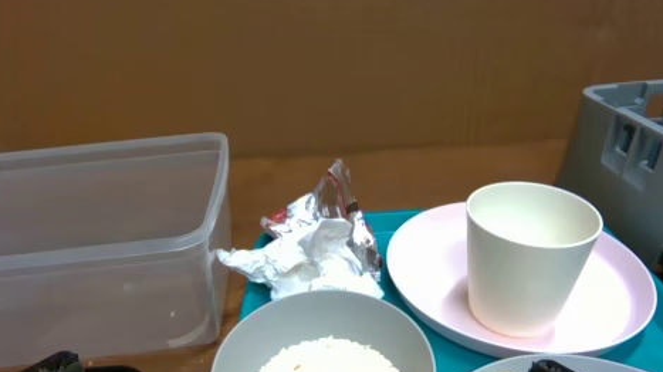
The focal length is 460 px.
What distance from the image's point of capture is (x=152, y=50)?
57.1 cm

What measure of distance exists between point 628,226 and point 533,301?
17.4 cm

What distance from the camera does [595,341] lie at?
0.981 ft

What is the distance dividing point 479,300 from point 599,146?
0.730 ft

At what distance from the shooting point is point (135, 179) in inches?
16.72

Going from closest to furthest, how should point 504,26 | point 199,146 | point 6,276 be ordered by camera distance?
1. point 6,276
2. point 199,146
3. point 504,26

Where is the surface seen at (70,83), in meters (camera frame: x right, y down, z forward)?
(-0.339, -0.134, 0.587)

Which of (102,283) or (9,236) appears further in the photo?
(9,236)

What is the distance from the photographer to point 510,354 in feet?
0.93

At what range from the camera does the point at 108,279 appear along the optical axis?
0.27m

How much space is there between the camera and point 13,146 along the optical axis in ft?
2.05

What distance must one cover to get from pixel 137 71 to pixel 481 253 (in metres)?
0.49

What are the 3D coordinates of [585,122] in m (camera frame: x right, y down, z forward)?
(0.243, -0.060, 0.457)

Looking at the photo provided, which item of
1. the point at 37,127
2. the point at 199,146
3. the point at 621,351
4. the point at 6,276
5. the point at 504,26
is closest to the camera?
the point at 6,276

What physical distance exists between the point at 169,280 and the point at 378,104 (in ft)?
1.30

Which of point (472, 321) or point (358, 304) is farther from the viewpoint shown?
point (472, 321)

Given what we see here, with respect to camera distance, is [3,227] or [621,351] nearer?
[621,351]

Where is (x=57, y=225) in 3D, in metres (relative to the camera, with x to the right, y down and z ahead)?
(-0.268, 0.038, 0.434)

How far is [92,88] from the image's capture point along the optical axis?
0.59m

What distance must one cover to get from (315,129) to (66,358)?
54.5 centimetres

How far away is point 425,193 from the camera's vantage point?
0.51 metres

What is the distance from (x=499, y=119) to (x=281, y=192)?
0.988 feet

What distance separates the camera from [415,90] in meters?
0.60
